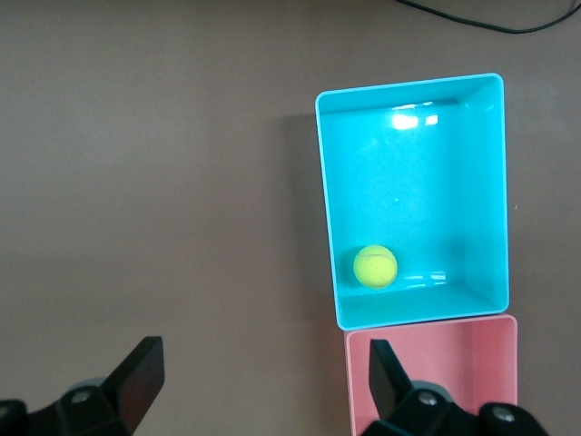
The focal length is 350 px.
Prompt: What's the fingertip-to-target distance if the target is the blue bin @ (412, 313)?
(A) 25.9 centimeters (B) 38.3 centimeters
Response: (B)

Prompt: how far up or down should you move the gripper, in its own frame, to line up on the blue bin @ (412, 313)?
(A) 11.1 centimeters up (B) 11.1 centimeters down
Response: (B)

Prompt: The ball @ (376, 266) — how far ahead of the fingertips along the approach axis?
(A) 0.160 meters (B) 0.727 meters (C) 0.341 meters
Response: (C)

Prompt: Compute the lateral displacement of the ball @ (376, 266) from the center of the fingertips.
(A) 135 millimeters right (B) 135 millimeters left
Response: (A)

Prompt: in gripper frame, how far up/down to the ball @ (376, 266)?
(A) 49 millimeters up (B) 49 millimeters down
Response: (B)

